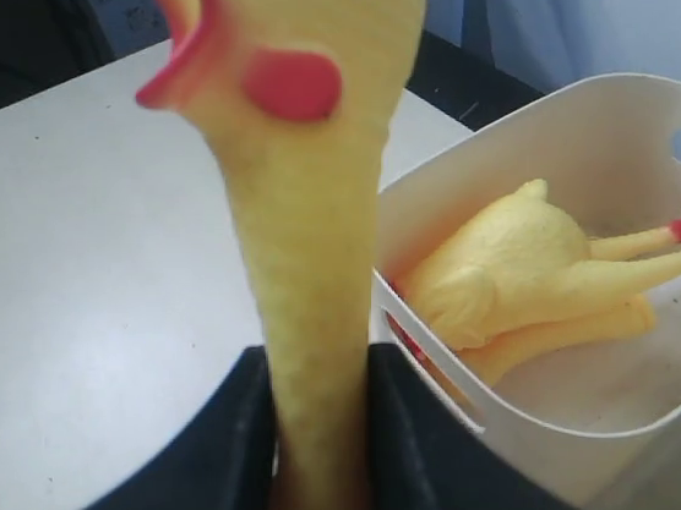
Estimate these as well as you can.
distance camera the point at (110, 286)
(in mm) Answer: About 491 mm.
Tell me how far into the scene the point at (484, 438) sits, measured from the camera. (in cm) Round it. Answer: 29 cm.
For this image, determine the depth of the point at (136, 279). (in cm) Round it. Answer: The depth is 49 cm.
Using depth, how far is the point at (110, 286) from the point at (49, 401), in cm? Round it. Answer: About 10 cm, straight-line.
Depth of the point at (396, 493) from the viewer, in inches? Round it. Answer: Roughly 3 in from the viewpoint.
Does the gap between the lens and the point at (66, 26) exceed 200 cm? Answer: no
